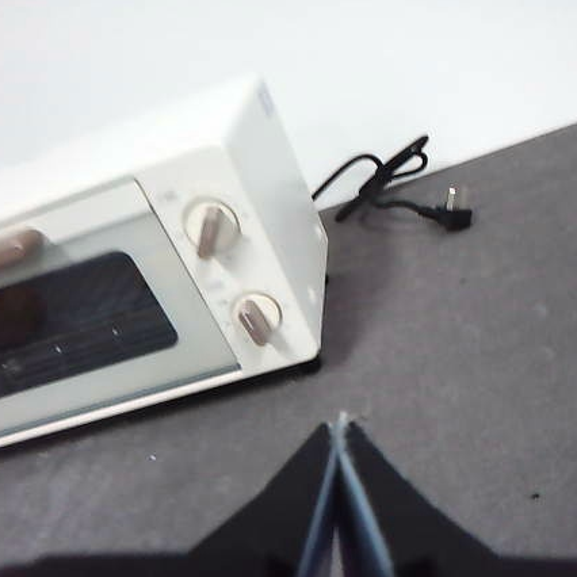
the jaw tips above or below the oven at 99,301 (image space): below
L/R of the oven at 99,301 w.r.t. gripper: left
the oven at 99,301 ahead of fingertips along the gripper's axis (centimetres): 30.7
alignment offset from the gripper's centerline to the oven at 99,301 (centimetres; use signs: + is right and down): [-17.5, 7.7]
